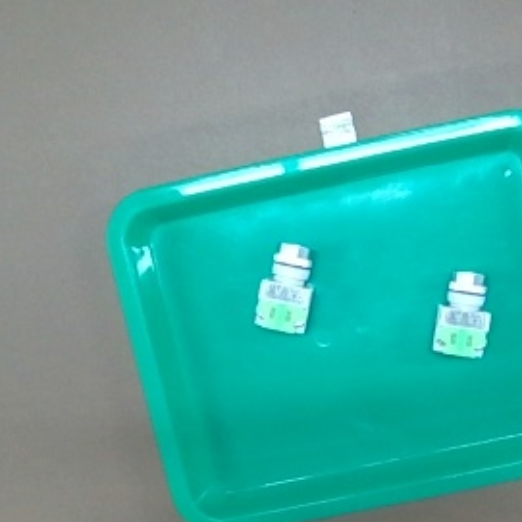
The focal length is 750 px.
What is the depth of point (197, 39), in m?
0.54
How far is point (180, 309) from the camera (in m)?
0.57
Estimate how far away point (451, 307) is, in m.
0.54
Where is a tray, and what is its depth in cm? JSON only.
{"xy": [370, 417], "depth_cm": 58.2}
